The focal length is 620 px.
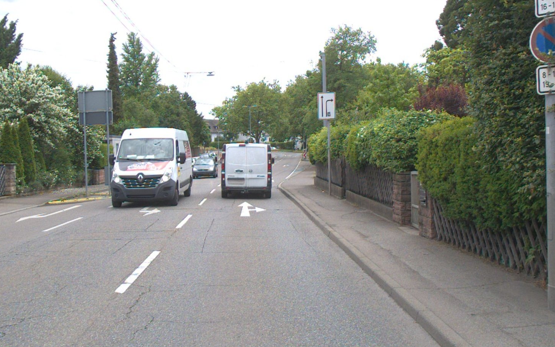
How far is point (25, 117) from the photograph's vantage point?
27.2 meters

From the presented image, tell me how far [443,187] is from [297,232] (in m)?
3.96

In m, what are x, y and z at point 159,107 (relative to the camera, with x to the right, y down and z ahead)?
(-12.40, -6.63, 64.34)

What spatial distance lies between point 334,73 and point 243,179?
39.2 m

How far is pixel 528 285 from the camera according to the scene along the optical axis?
643cm

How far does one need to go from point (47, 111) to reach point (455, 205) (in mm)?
23376

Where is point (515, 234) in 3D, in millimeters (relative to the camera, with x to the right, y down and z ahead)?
(2802, 679, 7347)

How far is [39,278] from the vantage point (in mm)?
7469

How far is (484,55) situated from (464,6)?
677mm

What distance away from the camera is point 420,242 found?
9745mm

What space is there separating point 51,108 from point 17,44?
34.3 ft

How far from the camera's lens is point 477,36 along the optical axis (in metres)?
7.26

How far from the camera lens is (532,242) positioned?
683cm

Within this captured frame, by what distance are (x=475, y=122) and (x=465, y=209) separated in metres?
1.46

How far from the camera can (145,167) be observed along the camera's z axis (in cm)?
1894

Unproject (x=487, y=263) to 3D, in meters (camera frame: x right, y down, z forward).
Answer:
(2.62, 1.07, 7.78)

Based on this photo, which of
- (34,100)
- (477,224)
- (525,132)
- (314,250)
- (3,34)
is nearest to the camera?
(525,132)

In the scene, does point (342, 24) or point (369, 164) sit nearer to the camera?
point (369, 164)

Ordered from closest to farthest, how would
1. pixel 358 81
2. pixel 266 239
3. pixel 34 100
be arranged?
pixel 266 239, pixel 34 100, pixel 358 81

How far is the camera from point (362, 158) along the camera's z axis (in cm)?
1529

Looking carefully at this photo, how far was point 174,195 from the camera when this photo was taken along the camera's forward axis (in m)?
19.1

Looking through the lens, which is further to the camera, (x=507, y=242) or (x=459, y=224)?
(x=459, y=224)

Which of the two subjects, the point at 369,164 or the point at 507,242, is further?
the point at 369,164
